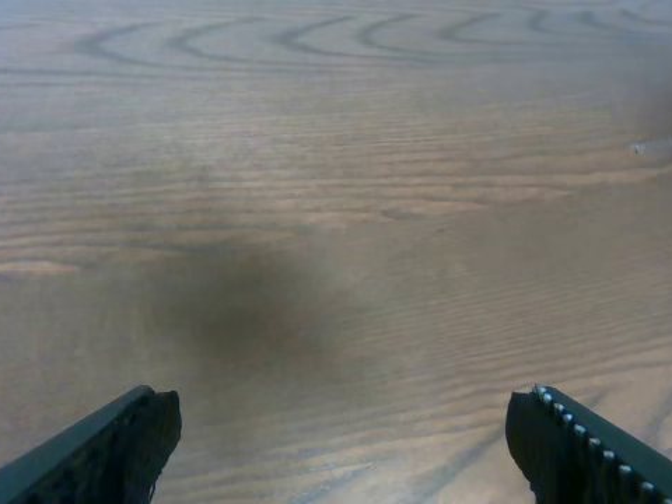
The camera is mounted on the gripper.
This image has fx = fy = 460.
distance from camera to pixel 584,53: 56.5 centimetres
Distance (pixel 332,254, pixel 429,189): 11.7 centimetres
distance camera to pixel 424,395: 32.5 centimetres
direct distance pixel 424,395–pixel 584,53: 49.7 centimetres
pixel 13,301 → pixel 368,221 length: 26.9 centimetres
